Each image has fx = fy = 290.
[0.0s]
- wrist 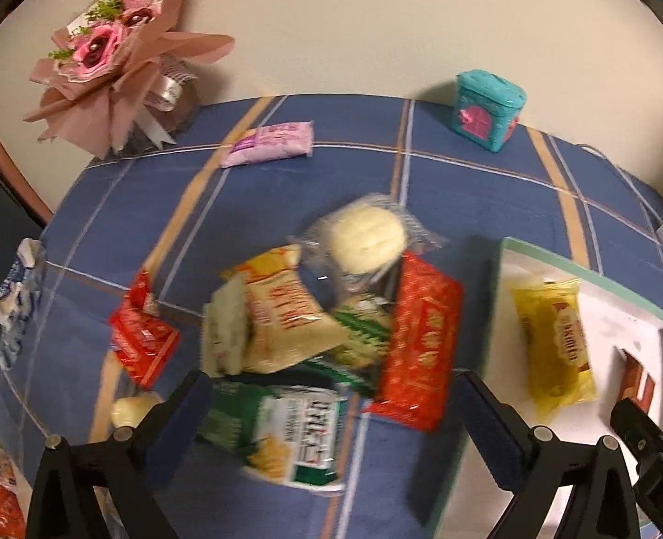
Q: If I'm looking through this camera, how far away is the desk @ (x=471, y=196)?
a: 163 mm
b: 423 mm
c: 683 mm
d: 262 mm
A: d
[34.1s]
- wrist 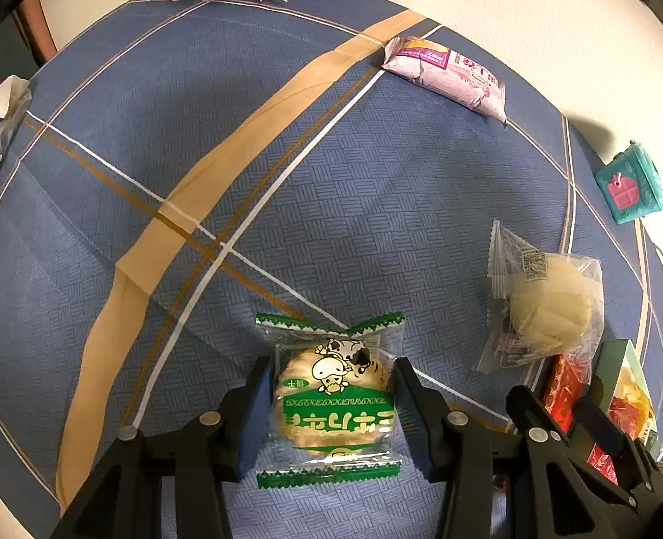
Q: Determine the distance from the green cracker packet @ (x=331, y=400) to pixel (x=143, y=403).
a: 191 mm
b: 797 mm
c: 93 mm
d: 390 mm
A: c
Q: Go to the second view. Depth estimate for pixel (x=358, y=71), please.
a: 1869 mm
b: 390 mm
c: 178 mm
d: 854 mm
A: c
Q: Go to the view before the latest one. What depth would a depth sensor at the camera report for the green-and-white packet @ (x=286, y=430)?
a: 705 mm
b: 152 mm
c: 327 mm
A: b
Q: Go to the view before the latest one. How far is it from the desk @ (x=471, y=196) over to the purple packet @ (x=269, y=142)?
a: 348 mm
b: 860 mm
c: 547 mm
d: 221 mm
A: d
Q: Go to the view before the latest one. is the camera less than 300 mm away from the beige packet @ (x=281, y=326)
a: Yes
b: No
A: a
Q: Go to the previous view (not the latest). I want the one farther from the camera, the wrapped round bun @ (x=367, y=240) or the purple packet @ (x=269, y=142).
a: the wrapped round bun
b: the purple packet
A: b
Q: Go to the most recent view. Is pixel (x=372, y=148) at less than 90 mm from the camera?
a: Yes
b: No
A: b
